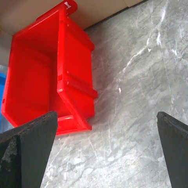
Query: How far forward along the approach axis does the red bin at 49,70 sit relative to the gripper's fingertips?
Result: 6.6 in
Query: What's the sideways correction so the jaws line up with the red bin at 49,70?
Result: left 4.7 in
